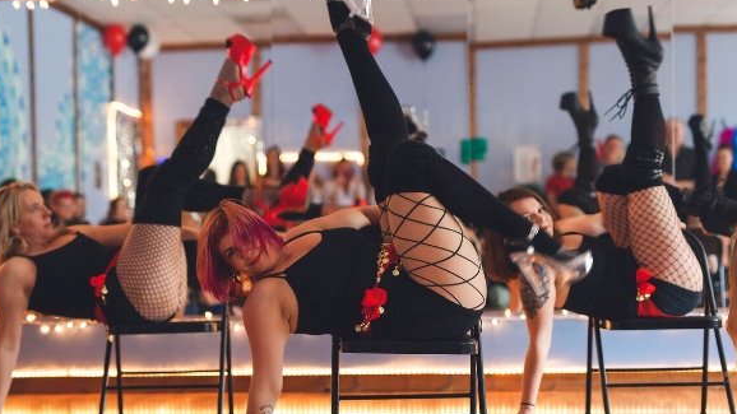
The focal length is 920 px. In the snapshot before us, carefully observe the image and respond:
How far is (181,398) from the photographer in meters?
4.48

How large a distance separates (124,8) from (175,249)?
89.2 inches

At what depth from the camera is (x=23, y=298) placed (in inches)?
143

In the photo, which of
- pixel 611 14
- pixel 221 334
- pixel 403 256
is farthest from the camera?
pixel 221 334

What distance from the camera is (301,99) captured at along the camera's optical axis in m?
5.13

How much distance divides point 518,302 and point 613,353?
585mm

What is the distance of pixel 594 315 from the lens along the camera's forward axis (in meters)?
3.49

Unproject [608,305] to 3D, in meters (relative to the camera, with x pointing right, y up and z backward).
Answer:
(0.88, -0.36, -3.40)

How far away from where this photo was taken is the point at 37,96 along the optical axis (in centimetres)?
594

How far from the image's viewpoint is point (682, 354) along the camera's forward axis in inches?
175

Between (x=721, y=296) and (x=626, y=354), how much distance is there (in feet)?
2.37

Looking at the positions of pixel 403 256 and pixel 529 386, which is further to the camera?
pixel 529 386

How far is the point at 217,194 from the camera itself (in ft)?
12.8

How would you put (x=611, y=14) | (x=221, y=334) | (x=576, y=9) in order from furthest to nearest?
1. (x=576, y=9)
2. (x=221, y=334)
3. (x=611, y=14)

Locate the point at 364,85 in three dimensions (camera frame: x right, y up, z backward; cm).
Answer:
(-1, 36, -272)

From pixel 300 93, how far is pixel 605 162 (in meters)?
1.76

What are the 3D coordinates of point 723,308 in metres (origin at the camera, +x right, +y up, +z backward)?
(1.79, -0.52, -4.70)

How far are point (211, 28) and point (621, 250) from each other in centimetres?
282

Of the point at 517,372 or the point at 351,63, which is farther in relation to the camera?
the point at 517,372

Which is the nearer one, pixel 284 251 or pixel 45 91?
pixel 284 251

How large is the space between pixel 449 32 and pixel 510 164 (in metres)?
0.84

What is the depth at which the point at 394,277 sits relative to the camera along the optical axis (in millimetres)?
2658

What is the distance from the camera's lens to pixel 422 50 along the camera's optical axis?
5.16m
